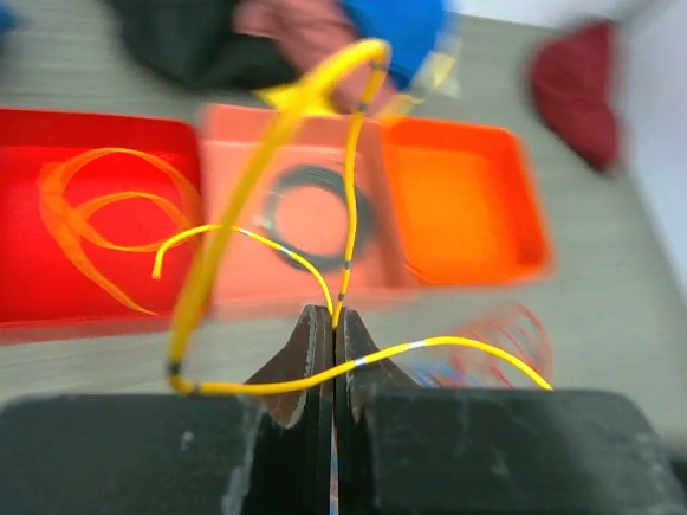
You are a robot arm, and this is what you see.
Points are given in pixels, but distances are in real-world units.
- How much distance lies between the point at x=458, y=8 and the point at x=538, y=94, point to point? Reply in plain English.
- ~17.3cm
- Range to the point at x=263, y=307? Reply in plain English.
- Looks like 39.1cm.
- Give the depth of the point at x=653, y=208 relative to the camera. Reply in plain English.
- Its depth is about 68.7cm.
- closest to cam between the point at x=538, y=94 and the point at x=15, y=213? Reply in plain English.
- The point at x=15, y=213 is in front.
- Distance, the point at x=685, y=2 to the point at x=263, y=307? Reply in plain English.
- About 76.0cm apart.
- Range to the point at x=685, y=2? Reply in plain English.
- About 67.9cm from the camera.
